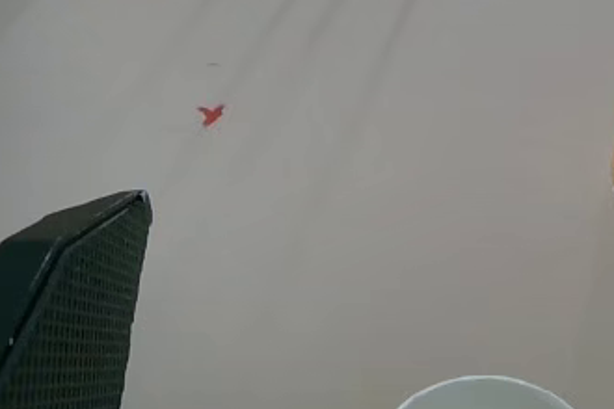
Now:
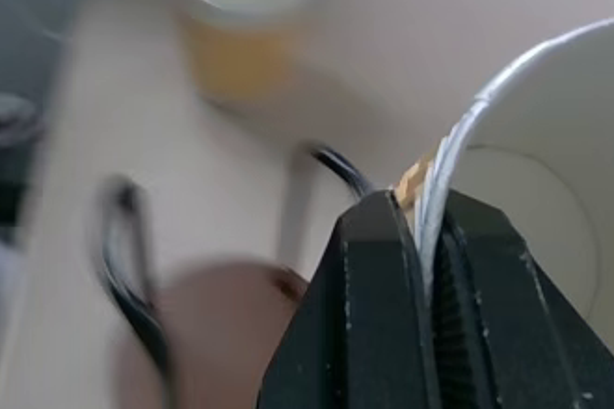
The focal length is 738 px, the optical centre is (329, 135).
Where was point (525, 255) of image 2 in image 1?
on the gripper
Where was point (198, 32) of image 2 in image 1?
out of view
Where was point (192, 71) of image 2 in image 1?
out of view
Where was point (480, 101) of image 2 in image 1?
moved
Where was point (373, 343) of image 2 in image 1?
on the gripper
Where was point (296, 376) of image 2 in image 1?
on the gripper
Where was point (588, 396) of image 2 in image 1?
on the gripper
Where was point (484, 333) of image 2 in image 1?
on the gripper
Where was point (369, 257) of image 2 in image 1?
on the gripper
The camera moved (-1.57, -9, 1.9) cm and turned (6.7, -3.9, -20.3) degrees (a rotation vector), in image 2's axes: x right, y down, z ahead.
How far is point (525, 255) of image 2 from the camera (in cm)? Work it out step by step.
In image 1: it moves with the camera, so can't triangulate
Estimated depth ≈ 7.4 cm
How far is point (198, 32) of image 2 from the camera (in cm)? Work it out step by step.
In image 1: out of view, so can't triangulate
Estimated depth ≈ 37.6 cm
